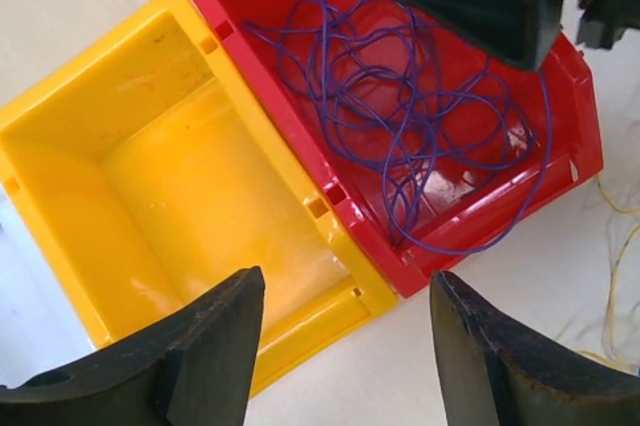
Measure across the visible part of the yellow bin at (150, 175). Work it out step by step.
True size: about 11.8 cm
Opposite edges: (68, 295), (285, 144)
Apparent size = sqrt((285 - 68)^2 + (295 - 144)^2) = 264 px
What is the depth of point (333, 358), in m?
0.299
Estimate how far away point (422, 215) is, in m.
0.291
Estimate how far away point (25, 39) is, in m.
0.326
